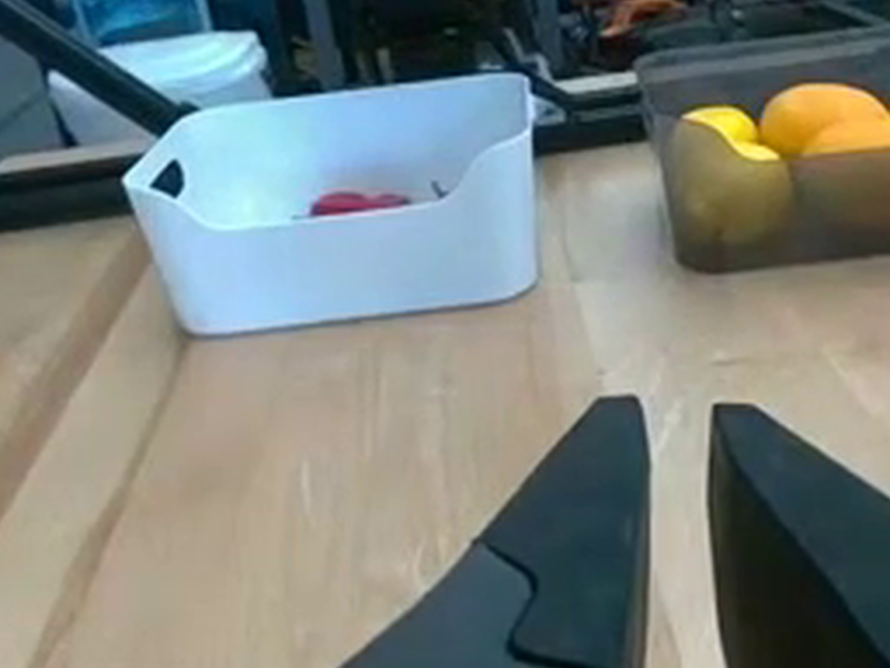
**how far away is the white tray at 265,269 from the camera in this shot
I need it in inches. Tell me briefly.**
The depth of the white tray at 265,269 is 21.0 in.

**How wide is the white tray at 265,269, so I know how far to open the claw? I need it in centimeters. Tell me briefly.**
The width of the white tray at 265,269 is 18.4 cm.

